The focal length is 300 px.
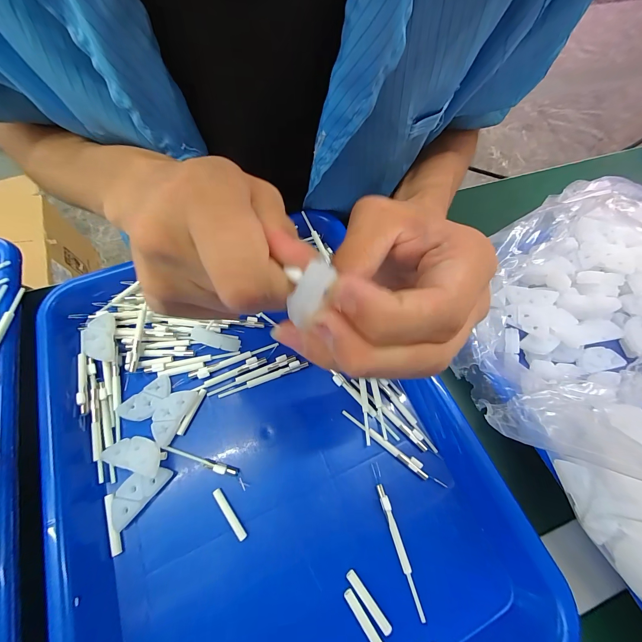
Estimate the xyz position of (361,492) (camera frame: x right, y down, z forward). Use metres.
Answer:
(0.027, 0.114, 0.199)

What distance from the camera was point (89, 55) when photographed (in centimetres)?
14.6

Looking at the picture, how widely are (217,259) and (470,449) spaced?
0.19 m

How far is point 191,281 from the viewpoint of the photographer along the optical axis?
12.5 cm

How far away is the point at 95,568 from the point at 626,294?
16.91 inches

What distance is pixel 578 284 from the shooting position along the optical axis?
0.810ft

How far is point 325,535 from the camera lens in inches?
7.41

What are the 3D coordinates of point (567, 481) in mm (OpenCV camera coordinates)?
(143, 93, 172)

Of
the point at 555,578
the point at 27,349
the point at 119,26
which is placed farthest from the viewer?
the point at 27,349

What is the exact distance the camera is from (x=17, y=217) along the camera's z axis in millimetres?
802

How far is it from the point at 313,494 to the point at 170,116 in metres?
0.25

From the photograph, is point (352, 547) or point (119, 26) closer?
point (119, 26)

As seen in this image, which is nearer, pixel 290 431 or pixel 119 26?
pixel 119 26

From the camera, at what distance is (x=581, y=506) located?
16.5 centimetres

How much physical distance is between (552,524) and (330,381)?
178mm

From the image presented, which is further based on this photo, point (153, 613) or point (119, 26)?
point (153, 613)

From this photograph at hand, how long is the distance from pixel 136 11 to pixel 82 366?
21.4cm

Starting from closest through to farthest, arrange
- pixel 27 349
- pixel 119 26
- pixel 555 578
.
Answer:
pixel 119 26
pixel 555 578
pixel 27 349

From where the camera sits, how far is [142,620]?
168mm

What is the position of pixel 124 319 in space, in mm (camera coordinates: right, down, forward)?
(-159, -1, 241)

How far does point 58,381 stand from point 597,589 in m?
0.38

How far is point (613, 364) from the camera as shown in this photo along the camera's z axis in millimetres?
233

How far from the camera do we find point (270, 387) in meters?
0.23
